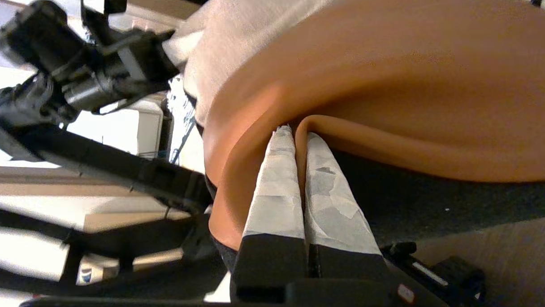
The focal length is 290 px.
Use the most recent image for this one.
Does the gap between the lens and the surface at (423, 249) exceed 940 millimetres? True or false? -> False.
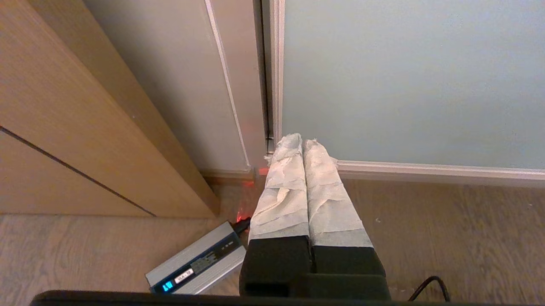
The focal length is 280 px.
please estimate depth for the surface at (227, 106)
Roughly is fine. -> Around 476 millimetres.
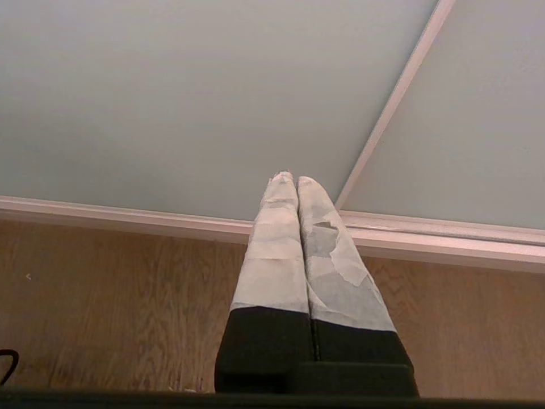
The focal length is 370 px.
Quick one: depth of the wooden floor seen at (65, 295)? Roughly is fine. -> 642 millimetres or so.
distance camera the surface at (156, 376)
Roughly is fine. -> I'd say 600 millimetres.
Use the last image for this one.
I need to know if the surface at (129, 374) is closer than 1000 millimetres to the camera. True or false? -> True.
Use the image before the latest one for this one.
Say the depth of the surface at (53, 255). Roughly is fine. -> It's about 660 millimetres away.
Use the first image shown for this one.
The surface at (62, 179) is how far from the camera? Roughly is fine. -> Roughly 1198 millimetres from the viewpoint.
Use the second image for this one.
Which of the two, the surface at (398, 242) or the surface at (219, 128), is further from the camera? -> The surface at (398, 242), I'd say.
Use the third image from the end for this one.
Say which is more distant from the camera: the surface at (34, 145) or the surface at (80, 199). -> the surface at (80, 199)
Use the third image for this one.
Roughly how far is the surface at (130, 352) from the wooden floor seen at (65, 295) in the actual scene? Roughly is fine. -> About 161 millimetres apart.
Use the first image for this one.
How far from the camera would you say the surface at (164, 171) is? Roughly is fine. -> Approximately 613 millimetres.
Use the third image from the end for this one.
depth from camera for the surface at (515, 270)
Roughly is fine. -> About 568 millimetres from the camera.
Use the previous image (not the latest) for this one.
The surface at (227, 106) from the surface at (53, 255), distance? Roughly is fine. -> Close to 580 millimetres.
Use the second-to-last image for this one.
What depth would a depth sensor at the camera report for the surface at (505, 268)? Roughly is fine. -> It's roughly 628 millimetres from the lens.
